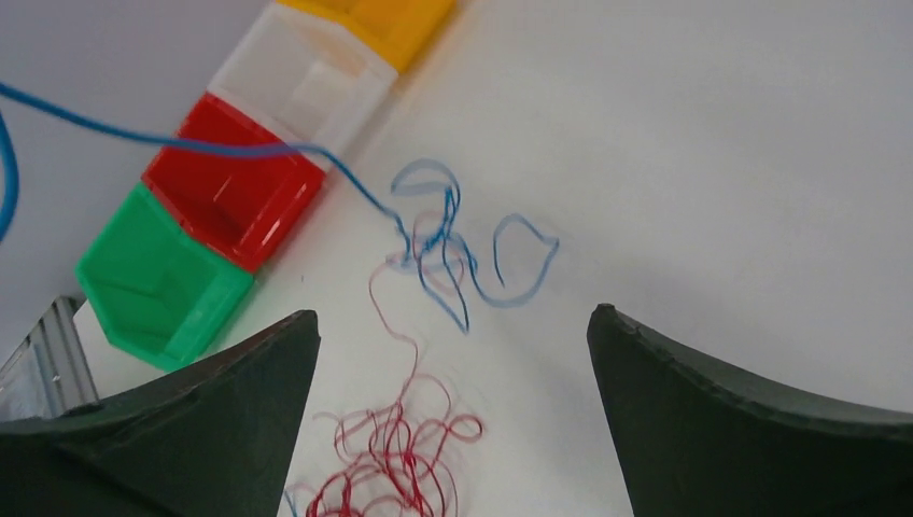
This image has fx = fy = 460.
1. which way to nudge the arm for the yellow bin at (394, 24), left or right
left
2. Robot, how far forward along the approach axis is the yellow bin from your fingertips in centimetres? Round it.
43 cm
